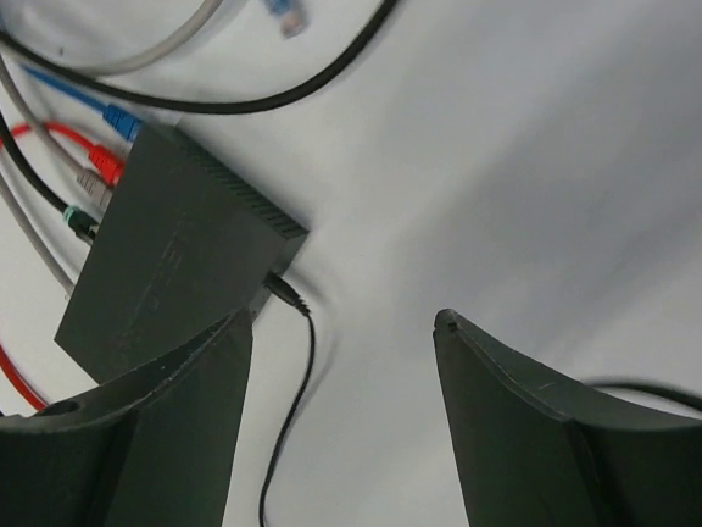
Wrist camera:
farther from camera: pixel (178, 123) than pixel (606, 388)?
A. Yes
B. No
A. Yes
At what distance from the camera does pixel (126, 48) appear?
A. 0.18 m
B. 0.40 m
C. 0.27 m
C. 0.27 m
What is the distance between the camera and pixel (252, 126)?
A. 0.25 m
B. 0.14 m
A. 0.25 m
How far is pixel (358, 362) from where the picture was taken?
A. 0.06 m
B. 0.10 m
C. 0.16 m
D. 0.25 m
D. 0.25 m
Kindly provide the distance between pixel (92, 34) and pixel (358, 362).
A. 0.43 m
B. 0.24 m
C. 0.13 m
B. 0.24 m
